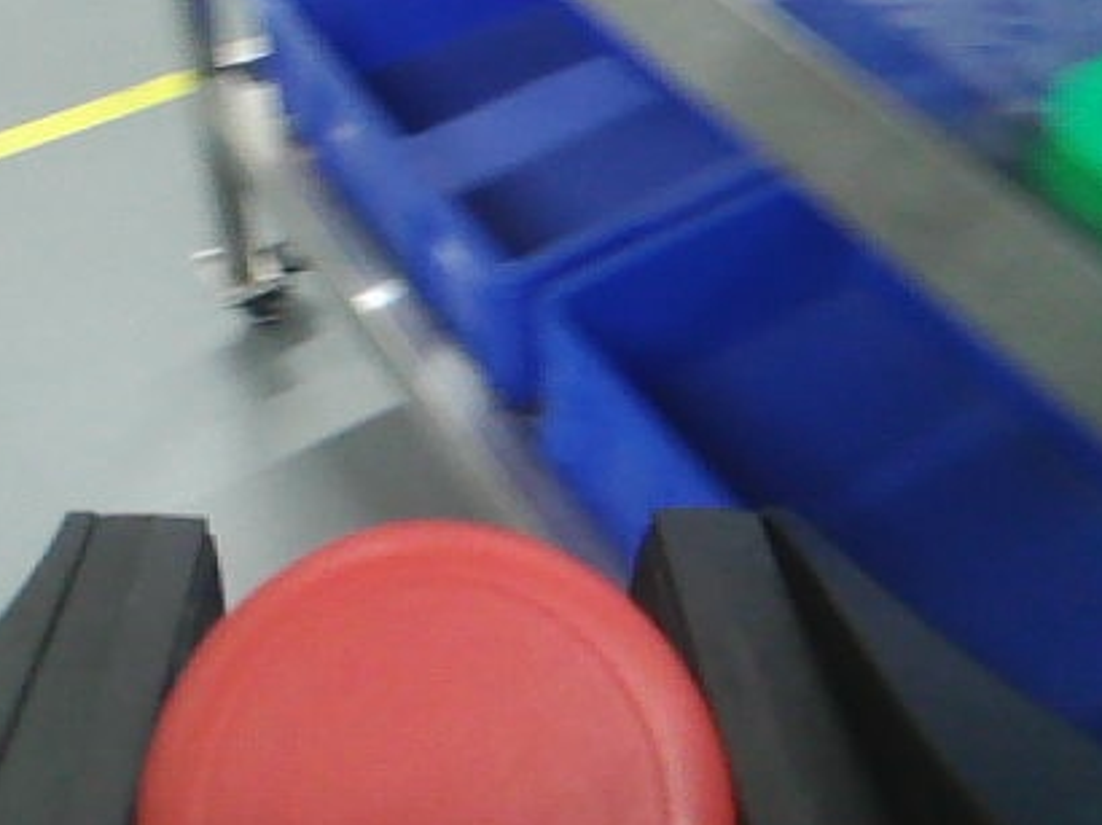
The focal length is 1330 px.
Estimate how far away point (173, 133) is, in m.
1.881
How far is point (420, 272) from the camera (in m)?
1.041
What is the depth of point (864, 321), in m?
1.027
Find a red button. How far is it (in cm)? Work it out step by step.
Position in the image: (439, 740)
Opposite edges: (159, 733), (716, 733)
Apparent size = 716 − 159 = 557 px
True size ≈ 3.8 cm
Distance = focal length × true size / apparent size = 1330 × 3.8 / 557 = 9.1 cm
